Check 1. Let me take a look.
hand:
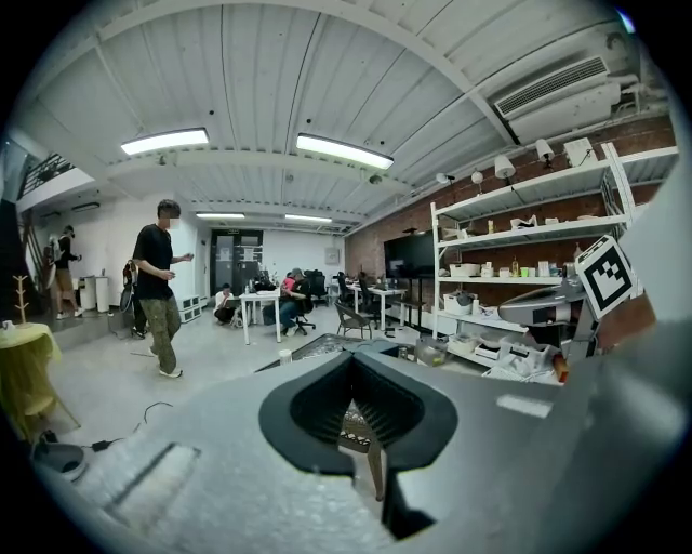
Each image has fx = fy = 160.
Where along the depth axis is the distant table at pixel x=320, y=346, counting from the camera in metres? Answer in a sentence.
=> Judging by eye, the distant table at pixel x=320, y=346 is 0.92 m from the camera.
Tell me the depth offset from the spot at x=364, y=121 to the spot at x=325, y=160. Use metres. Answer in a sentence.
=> Behind the spot at x=364, y=121, at a greater camera distance, sits the spot at x=325, y=160, by 0.76 m.
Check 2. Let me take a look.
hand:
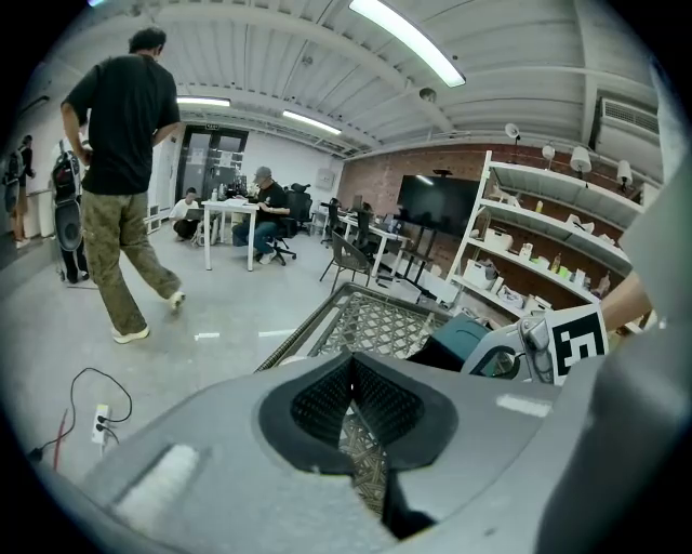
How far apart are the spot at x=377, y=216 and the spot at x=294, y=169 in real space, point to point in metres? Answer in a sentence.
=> Measured in 3D, the distance from the spot at x=377, y=216 to the spot at x=294, y=169 is 2.68 m.
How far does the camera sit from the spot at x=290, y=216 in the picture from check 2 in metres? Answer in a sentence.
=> The camera's distance to the spot at x=290, y=216 in the picture from check 2 comes out to 2.09 m.
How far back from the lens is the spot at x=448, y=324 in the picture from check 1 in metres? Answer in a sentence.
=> The spot at x=448, y=324 in the picture from check 1 has a depth from the camera of 2.32 m.
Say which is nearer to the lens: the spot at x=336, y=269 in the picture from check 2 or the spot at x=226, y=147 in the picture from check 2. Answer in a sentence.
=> Of the spot at x=336, y=269 in the picture from check 2 and the spot at x=226, y=147 in the picture from check 2, the lower depth value goes to the spot at x=336, y=269 in the picture from check 2.
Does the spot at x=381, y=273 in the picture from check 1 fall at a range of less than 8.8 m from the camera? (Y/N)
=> Y
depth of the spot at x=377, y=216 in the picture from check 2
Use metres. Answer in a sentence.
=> Seen from the camera, the spot at x=377, y=216 in the picture from check 2 lies at a depth of 3.41 m.
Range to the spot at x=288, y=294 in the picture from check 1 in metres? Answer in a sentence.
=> The estimated depth of the spot at x=288, y=294 in the picture from check 1 from the camera is 2.85 m.
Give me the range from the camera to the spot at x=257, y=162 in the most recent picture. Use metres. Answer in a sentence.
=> The spot at x=257, y=162 in the most recent picture is at a depth of 3.42 m.
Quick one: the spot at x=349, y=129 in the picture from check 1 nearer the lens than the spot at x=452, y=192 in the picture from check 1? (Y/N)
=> Y
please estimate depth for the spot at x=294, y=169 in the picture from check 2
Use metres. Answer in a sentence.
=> In camera coordinates, the spot at x=294, y=169 in the picture from check 2 has a depth of 3.90 m.
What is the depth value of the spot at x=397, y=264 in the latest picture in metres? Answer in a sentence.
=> The spot at x=397, y=264 in the latest picture is at a depth of 2.88 m.
